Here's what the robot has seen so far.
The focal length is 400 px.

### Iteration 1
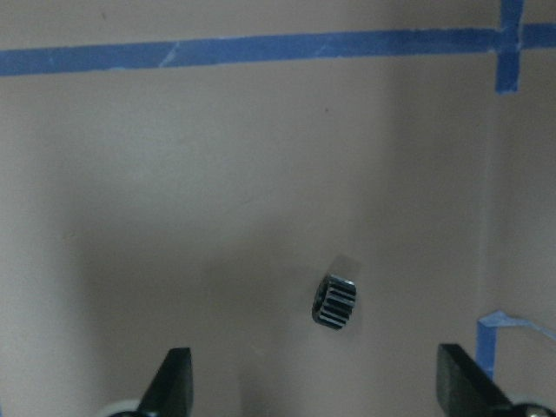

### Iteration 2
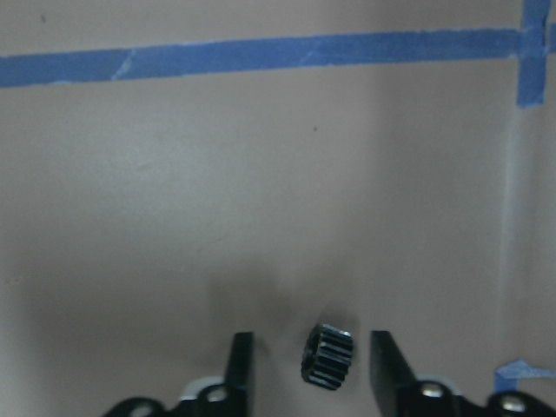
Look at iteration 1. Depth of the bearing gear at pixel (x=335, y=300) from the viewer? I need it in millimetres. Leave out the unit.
180
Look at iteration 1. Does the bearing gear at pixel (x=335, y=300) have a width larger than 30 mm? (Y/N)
N
